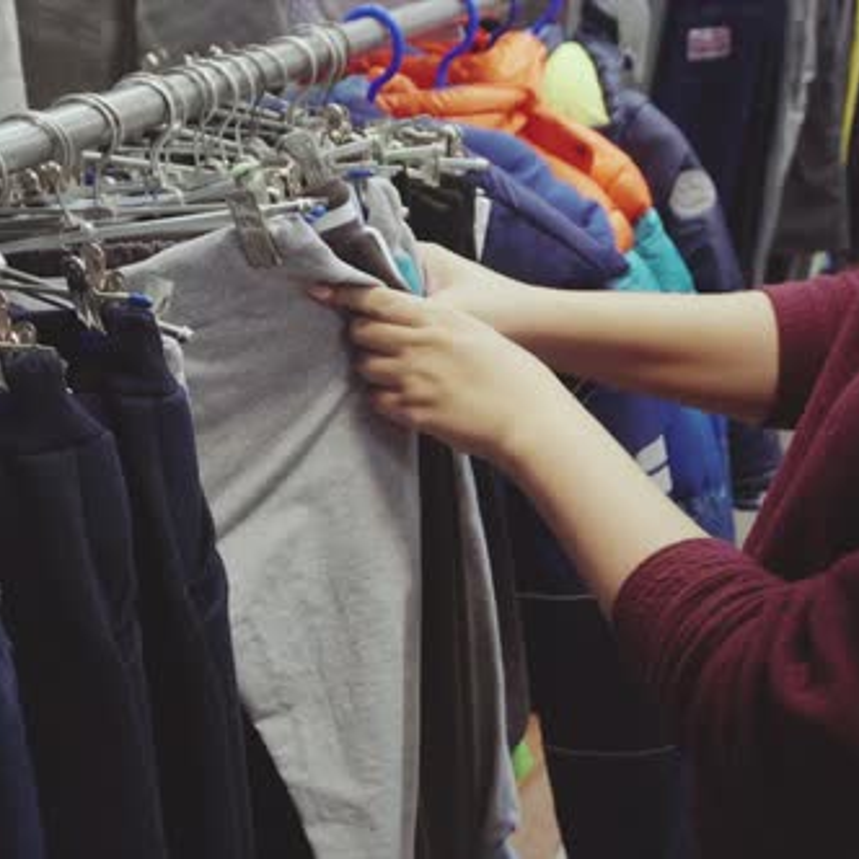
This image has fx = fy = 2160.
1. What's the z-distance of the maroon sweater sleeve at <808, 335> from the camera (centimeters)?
Close to 145.8 cm.
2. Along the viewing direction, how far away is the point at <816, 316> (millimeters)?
It's roughly 1456 mm from the lens.
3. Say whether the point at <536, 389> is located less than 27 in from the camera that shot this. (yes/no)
No
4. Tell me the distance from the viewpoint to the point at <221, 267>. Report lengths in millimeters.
1208 mm or so.
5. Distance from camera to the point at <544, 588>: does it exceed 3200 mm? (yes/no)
No
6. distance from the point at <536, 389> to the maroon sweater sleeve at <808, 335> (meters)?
Best guess: 0.313 m.
